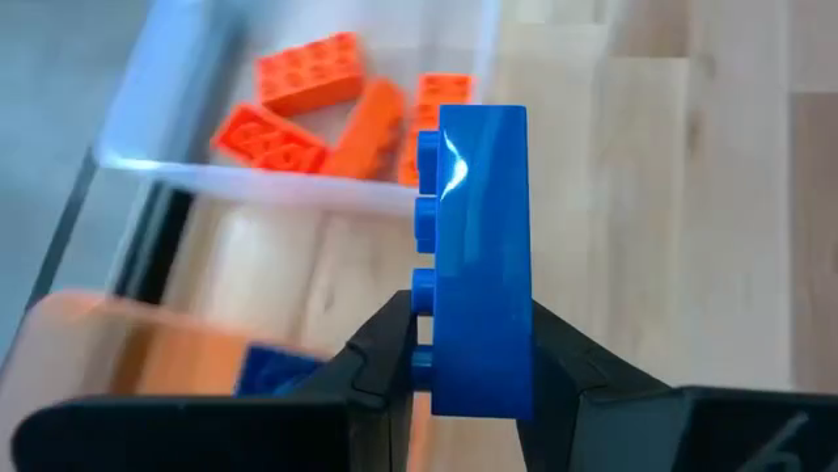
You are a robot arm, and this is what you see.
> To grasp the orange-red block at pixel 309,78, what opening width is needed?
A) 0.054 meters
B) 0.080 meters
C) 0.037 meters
C) 0.037 meters
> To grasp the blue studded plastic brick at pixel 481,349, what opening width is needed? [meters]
0.019 meters
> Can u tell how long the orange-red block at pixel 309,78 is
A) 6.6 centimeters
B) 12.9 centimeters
A) 6.6 centimeters
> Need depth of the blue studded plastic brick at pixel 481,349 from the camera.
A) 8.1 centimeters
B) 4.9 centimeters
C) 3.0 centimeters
A) 8.1 centimeters
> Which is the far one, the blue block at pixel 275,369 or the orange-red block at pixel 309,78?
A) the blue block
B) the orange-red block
B) the orange-red block
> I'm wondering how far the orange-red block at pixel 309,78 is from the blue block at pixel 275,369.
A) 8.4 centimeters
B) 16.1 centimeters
B) 16.1 centimeters
